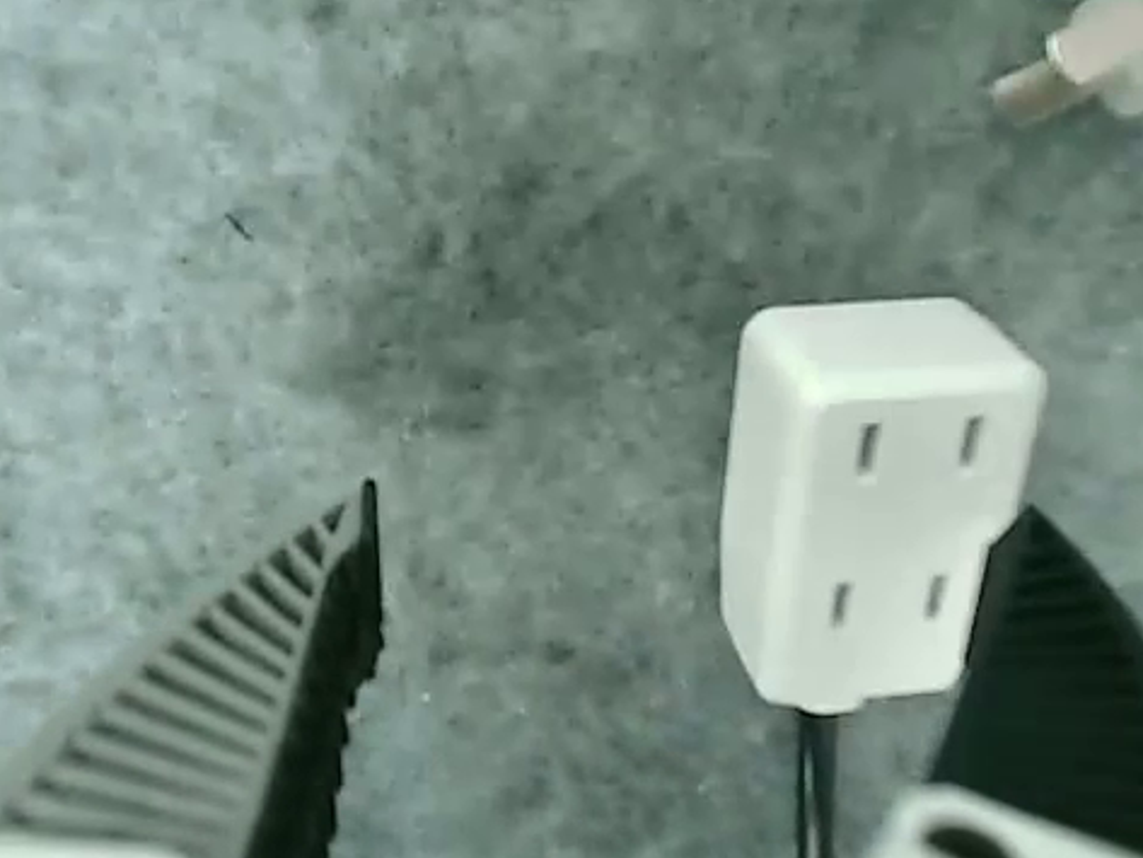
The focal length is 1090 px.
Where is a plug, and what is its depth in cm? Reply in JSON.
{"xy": [885, 416], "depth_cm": 11.9}
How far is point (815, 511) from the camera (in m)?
0.12
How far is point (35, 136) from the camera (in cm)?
12.6
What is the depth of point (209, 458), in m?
0.14
